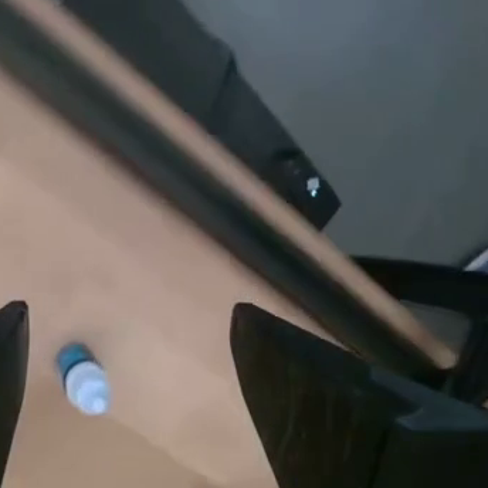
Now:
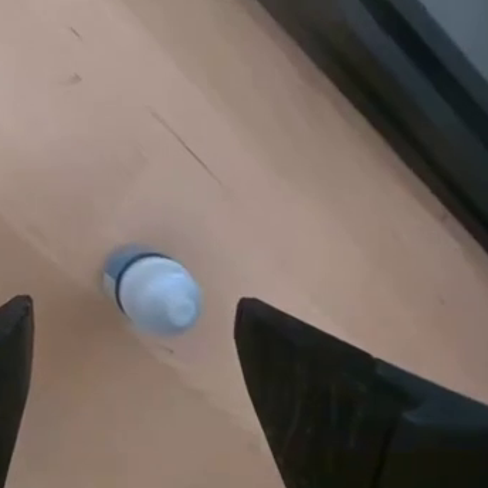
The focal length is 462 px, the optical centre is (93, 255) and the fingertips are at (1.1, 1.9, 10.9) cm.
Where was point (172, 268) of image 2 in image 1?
[97, 376]
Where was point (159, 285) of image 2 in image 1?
[89, 388]
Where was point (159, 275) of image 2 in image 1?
[89, 380]
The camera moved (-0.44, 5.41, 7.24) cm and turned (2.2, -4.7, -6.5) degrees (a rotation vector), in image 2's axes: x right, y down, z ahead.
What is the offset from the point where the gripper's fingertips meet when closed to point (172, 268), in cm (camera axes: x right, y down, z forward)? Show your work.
Match in image 1: (97, 376)
Lens distortion: small
Corrected for the turn = (97, 376) rotated by (-2.2, 4.7, 6.5) degrees = (120, 397)
Parallax in y = 397 − 268 = 129 px
Pixels from centre = 397 − 255 = 142 px
Depth = (focal length × move down − pixels from centre × move ahead) / parallax = (462 × 5.41 − 142 × 7.24) / 129 = (2499.42 − 1028.08) / 129 = 1471.34 / 129 = 11.4 cm
Right of the camera = (x − centre x) × depth / focal length = (172 − 93) × 11.4 / 462 = 1.9 cm
Down from the camera = (y − centre y) × depth / focal length = (268 − 255) × 11.4 / 462 = 0.3 cm
Offset = (right, down, depth) − fingertips = (1.9, 0.3, 11.4) − (1.1, 1.9, 10.9) = (0.8, -1.6, 0.5) cm
Between the fingers? maybe
